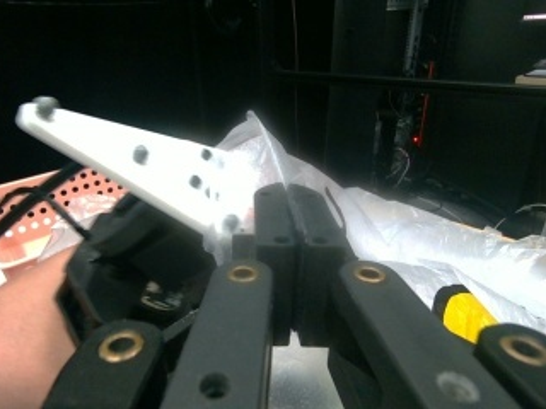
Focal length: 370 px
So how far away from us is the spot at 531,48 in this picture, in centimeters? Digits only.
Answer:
159.8
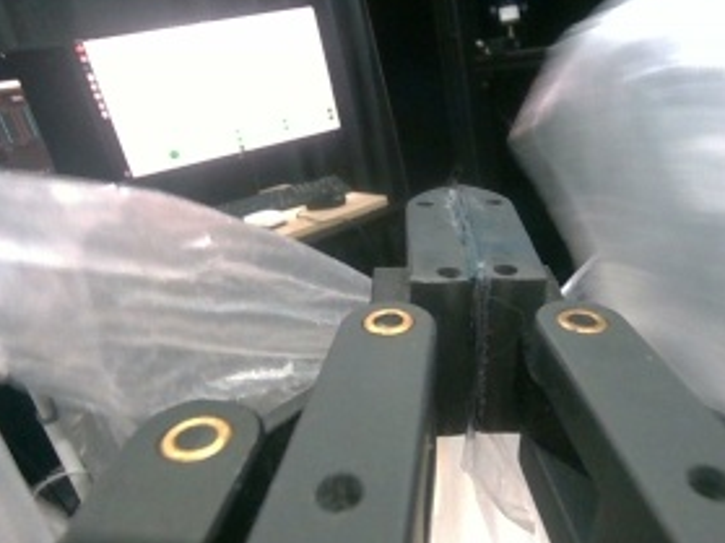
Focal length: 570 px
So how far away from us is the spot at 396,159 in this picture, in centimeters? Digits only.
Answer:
196.4
